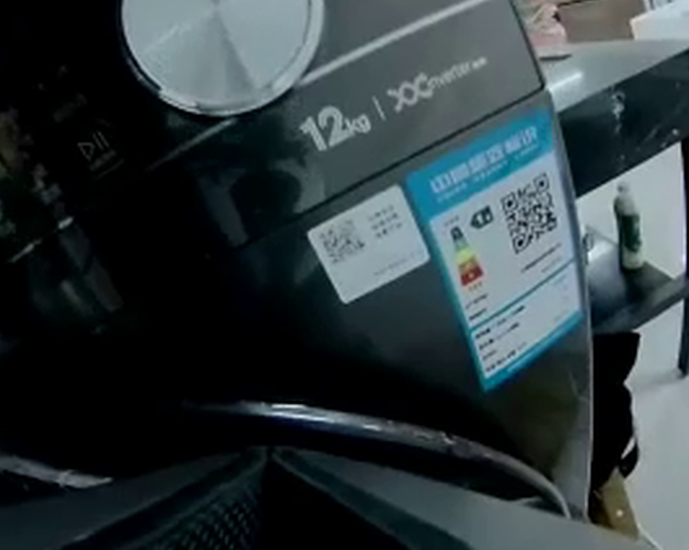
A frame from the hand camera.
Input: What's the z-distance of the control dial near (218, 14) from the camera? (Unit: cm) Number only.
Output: 9.8
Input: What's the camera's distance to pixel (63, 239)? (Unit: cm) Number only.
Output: 12.8
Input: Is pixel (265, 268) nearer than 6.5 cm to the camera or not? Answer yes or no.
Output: No.
